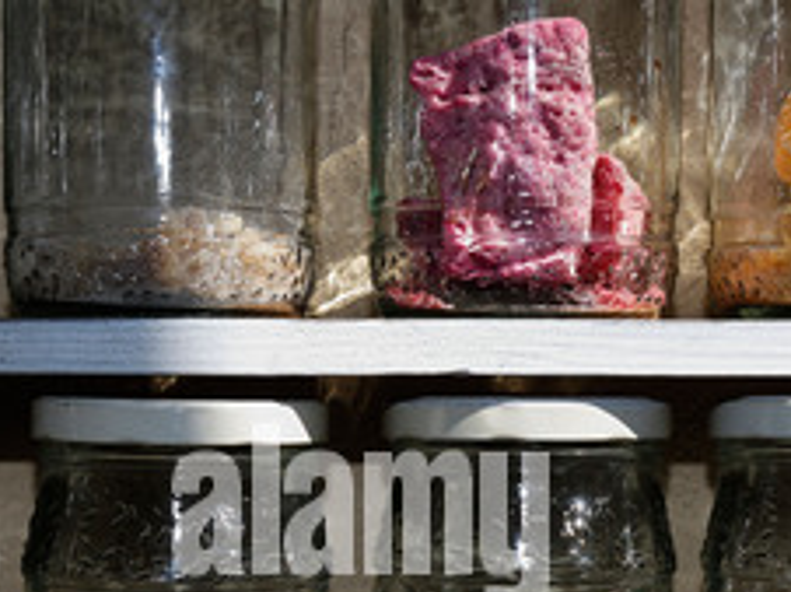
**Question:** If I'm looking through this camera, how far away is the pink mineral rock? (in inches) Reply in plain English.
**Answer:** The depth is 29.2 inches.

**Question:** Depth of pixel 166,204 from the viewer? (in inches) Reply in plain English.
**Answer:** Maybe 29.9 inches.

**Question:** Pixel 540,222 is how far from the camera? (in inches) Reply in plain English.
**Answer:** It's roughly 29.2 inches from the lens.

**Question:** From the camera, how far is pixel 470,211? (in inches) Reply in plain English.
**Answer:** 29.4 inches.

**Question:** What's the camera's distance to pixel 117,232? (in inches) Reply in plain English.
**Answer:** Somewhere near 29.5 inches.

